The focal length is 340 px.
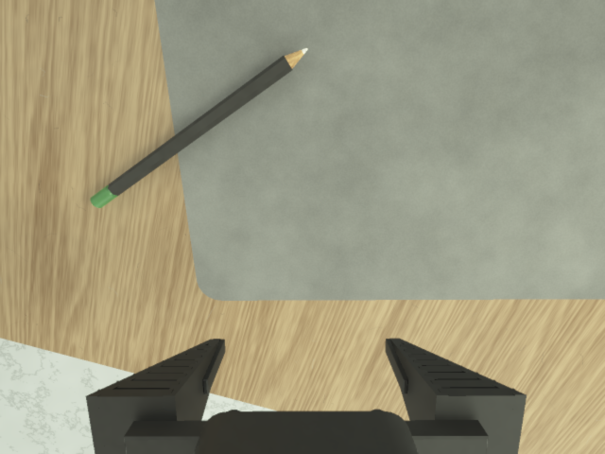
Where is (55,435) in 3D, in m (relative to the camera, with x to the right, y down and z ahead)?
(-1.033, 0.871, 1.430)

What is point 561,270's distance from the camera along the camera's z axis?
201mm

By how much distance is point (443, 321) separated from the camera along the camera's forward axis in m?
0.22

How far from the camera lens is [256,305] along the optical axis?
21.8 centimetres

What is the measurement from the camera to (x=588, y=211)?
0.618 ft

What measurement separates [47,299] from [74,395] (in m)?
1.48

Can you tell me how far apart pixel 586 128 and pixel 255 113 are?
169mm

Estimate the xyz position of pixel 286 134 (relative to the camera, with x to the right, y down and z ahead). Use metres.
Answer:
(-0.008, -0.049, 0.180)

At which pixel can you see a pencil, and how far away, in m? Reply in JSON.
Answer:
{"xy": [198, 128], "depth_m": 0.173}

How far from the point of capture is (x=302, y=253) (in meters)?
0.20

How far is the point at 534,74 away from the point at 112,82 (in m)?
0.21

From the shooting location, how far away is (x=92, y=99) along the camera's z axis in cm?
17.8

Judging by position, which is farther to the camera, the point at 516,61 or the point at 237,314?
the point at 237,314

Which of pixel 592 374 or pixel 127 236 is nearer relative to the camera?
pixel 127 236

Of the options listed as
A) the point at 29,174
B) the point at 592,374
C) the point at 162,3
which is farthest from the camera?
the point at 592,374

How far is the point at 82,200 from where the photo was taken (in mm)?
197

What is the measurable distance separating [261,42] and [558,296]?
22.3 centimetres

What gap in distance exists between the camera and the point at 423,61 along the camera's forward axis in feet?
0.55
